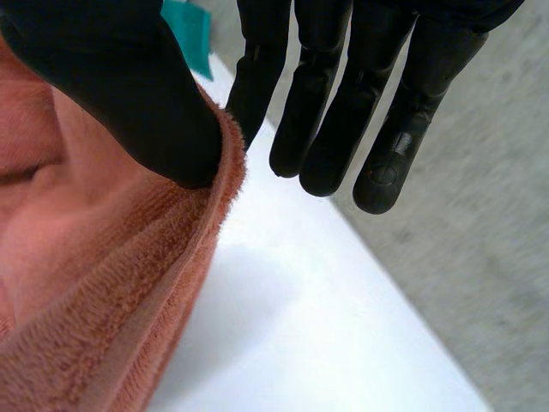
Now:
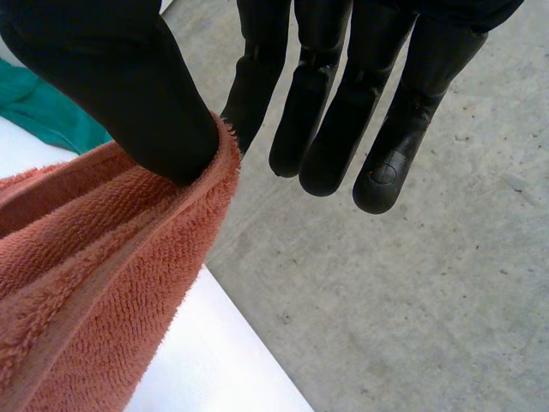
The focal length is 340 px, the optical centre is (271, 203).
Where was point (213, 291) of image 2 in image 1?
[320, 203]
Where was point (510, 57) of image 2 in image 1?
out of view
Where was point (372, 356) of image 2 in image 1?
[517, 285]
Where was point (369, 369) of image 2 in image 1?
[511, 299]
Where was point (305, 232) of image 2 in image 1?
[435, 134]
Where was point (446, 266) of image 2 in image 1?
out of view
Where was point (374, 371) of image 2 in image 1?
[518, 302]
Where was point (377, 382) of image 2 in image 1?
[522, 315]
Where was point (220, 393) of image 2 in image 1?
[335, 306]
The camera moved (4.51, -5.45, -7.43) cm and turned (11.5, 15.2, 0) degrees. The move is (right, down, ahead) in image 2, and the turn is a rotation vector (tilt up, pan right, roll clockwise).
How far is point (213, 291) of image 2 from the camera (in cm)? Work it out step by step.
In image 1: (320, 203)
Lens distortion: small
Without the rotation = (320, 203) rotated by (-11.5, -15.2, 0) degrees = (229, 272)
Parallax in y = 272 − 291 = -19 px
Pixels from centre = 272 − 203 = 69 px
Depth = (focal length × move down − pixels from centre × move ahead) ÷ parallax = (340 × (-5.45) − 69 × (-7.43)) ÷ (-19) = (-1853 − (-512.67)) ÷ (-19) = -1340.33 ÷ (-19) = 70.5 cm
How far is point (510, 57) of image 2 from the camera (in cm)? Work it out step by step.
In image 1: out of view, so can't triangulate
Depth by eye ≈ 61.6 cm
